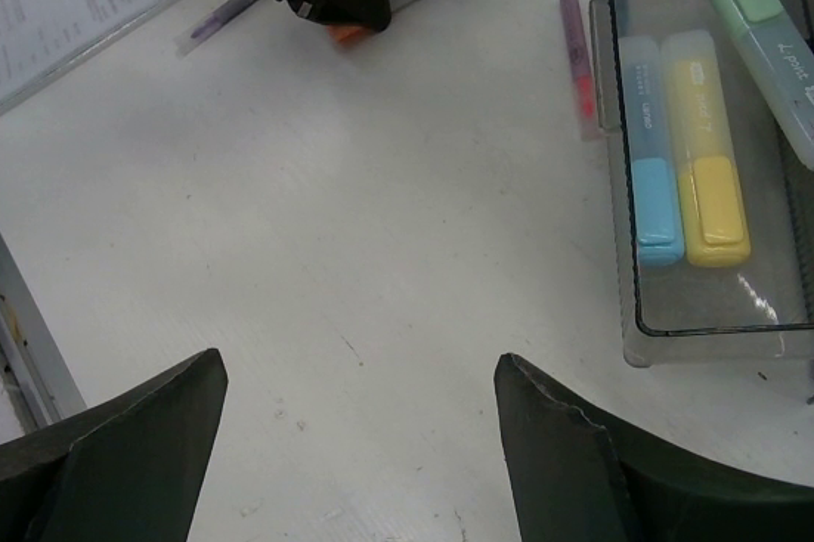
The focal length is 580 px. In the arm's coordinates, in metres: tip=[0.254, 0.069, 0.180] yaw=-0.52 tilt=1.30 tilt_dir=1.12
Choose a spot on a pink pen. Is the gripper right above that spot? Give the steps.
Pink pen: pixel (578, 52)
Spot straight below the gripper: (449, 461)
Gap right in the picture ≈ 0.093 m
Gap up in the picture ≈ 0.246 m
Picture right, in the arm's axes = (cos(yaw), sin(yaw)) = (cos(-0.52), sin(-0.52)) = (0.868, -0.497)
Picture up, in the arm's axes = (-sin(yaw), cos(yaw)) = (0.497, 0.868)
Move = gap right * picture right + gap up * picture up = 0.093 * (0.868, -0.497) + 0.246 * (0.497, 0.868) = (0.203, 0.167) m
Target = tip + move = (0.254, 0.069) + (0.203, 0.167) = (0.457, 0.236) m
Distance to move = sqrt(0.203^2 + 0.167^2) = 0.263 m
Lined up (within 0.02 m)? 0.263 >= 0.02, so no
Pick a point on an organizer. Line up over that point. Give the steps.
Organizer: pixel (785, 303)
Spot straight below the gripper: (449, 461)
Gap right in the picture ≈ 0.171 m
Gap up in the picture ≈ 0.070 m
Picture right, in the arm's axes = (cos(yaw), sin(yaw)) = (cos(-0.52), sin(-0.52)) = (0.868, -0.497)
Picture up, in the arm's axes = (-sin(yaw), cos(yaw)) = (0.497, 0.868)
Move = gap right * picture right + gap up * picture up = 0.171 * (0.868, -0.497) + 0.070 * (0.497, 0.868) = (0.183, -0.024) m
Target = tip + move = (0.254, 0.069) + (0.183, -0.024) = (0.437, 0.045) m
Distance to move = sqrt(0.183^2 + (-0.024)^2) = 0.185 m
Lined up before moving (within 0.02 m)? 0.185 >= 0.02, so no
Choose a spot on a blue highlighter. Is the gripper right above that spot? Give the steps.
Blue highlighter: pixel (659, 237)
Spot straight below the gripper: (449, 461)
Gap right in the picture ≈ 0.101 m
Gap up in the picture ≈ 0.076 m
Picture right, in the arm's axes = (cos(yaw), sin(yaw)) = (cos(-0.52), sin(-0.52)) = (0.868, -0.497)
Picture up, in the arm's axes = (-sin(yaw), cos(yaw)) = (0.497, 0.868)
Move = gap right * picture right + gap up * picture up = 0.101 * (0.868, -0.497) + 0.076 * (0.497, 0.868) = (0.125, 0.016) m
Target = tip + move = (0.254, 0.069) + (0.125, 0.016) = (0.379, 0.085) m
Distance to move = sqrt(0.125^2 + 0.016^2) = 0.126 m
Lined up (within 0.02 m)? 0.126 >= 0.02, so no
